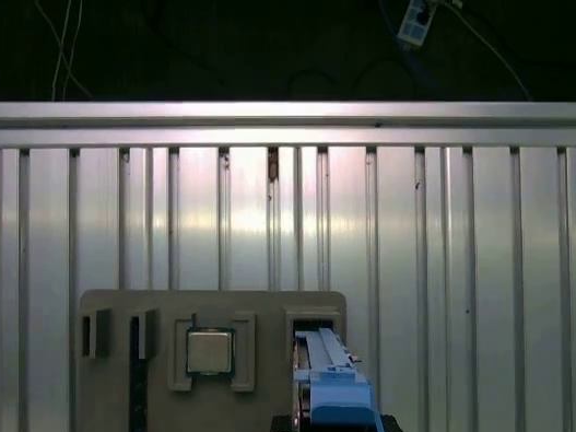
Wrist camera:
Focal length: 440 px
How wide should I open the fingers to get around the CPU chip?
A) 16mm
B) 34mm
B
